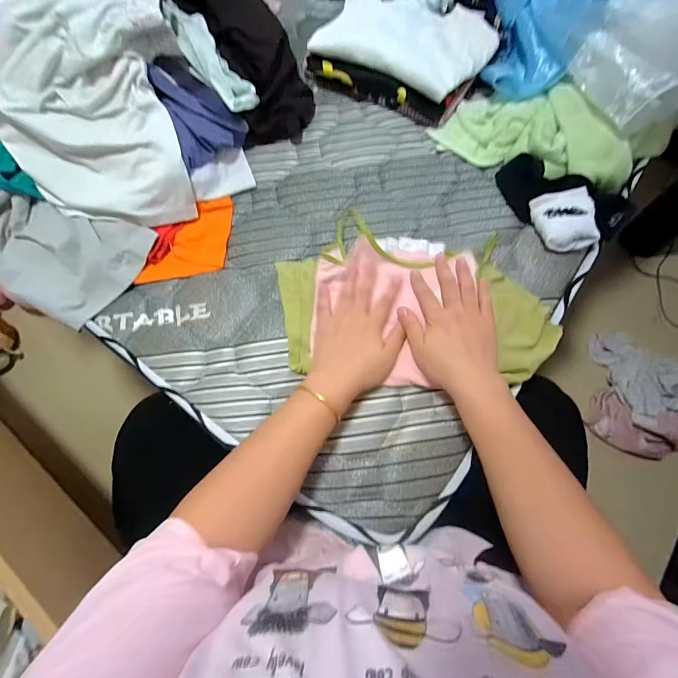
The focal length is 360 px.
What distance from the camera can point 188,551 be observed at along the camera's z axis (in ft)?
0.971

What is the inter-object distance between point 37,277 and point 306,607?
59.9 cm

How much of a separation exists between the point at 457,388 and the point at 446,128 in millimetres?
477

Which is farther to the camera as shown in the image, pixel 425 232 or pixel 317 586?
pixel 425 232

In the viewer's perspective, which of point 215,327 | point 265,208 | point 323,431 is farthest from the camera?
point 265,208

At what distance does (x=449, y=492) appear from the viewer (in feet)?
1.404

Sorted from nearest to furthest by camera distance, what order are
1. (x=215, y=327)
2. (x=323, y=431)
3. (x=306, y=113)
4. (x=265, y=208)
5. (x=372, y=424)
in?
(x=323, y=431)
(x=372, y=424)
(x=215, y=327)
(x=265, y=208)
(x=306, y=113)

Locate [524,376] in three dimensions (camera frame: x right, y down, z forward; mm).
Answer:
(237, 46, 454)

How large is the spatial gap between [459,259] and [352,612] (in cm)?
40.8

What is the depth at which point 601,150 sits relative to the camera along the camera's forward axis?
0.516 metres

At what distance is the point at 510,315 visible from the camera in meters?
0.481

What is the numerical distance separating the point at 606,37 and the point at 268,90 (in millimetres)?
526

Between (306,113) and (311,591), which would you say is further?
(306,113)

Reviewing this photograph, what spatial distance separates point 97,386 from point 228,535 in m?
1.028

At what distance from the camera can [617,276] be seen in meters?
1.100

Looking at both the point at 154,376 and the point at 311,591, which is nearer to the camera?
the point at 311,591

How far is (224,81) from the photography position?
57.5 cm

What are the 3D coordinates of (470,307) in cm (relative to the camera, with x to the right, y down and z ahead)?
(16.8, -4.1, 45.3)

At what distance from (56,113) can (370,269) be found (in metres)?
0.498

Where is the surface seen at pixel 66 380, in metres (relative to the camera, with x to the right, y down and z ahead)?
(-0.816, 0.121, 1.093)

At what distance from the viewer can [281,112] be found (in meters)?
0.626

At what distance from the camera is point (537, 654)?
0.227m

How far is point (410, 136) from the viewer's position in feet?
2.028
